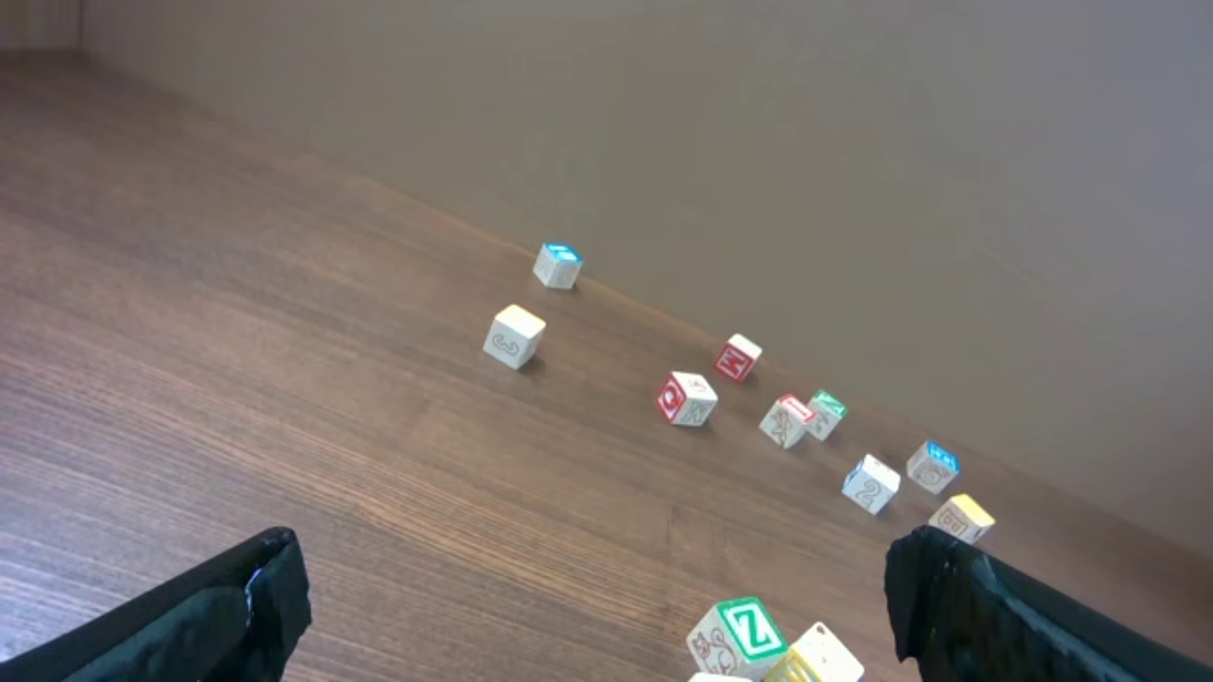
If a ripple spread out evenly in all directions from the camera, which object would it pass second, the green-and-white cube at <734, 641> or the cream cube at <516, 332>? the cream cube
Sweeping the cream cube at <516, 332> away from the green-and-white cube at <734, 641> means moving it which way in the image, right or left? left
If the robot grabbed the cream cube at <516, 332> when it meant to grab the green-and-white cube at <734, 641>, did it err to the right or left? left
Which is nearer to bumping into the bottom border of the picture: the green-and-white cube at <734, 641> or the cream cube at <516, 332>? the green-and-white cube
